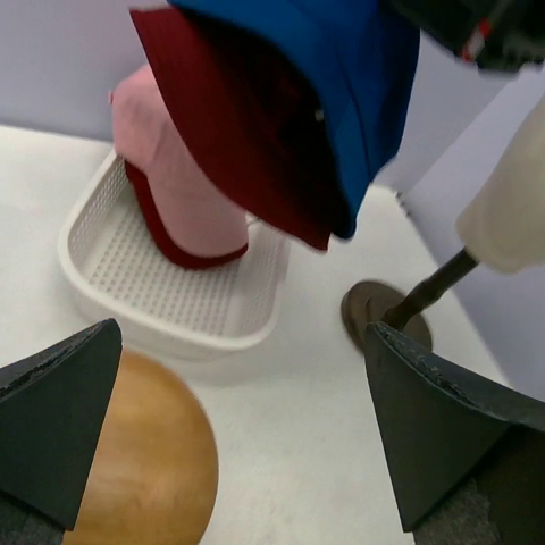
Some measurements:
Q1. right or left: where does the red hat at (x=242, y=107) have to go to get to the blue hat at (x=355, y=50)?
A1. right

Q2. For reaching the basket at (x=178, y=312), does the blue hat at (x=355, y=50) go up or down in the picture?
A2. down

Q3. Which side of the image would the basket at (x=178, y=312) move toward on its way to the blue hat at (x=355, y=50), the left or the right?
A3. right

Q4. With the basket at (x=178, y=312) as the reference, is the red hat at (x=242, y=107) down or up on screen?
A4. up

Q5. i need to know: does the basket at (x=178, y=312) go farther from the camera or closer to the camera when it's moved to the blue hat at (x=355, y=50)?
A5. closer

